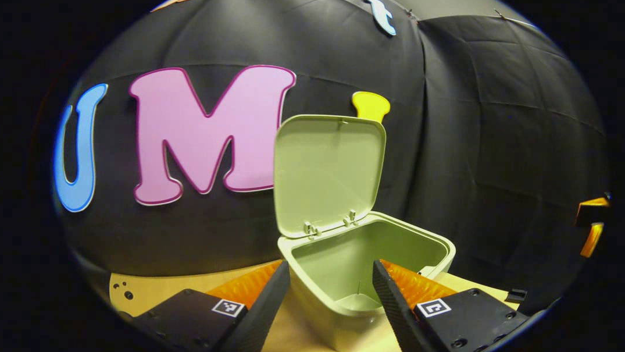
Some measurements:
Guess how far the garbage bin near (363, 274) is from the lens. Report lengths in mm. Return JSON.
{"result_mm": 377}

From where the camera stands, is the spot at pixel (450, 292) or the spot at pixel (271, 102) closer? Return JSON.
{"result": "spot at pixel (450, 292)"}

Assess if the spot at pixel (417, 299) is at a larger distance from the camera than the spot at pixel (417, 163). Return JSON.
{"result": false}

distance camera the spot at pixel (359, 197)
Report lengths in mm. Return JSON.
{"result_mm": 303}

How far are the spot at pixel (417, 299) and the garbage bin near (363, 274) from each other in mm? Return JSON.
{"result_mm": 368}

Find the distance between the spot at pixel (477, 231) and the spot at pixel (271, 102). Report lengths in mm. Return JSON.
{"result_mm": 899}

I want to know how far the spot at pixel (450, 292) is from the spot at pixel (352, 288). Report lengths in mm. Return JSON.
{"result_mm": 406}

